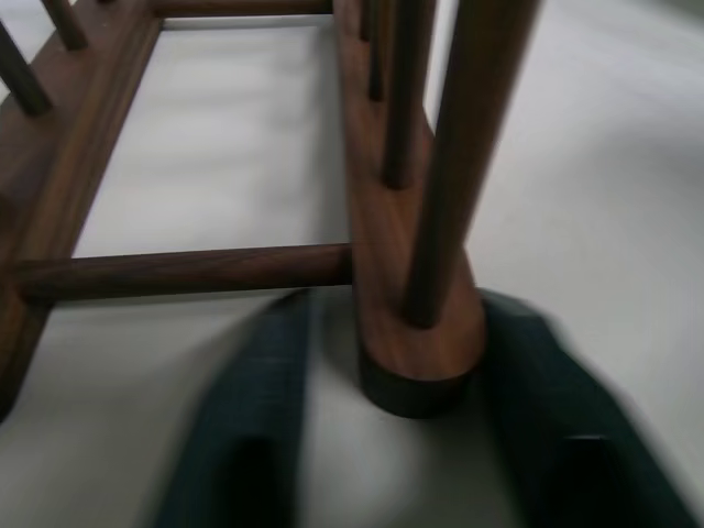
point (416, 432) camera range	8.8 centimetres
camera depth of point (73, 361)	9.6 centimetres
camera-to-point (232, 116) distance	15.6 centimetres
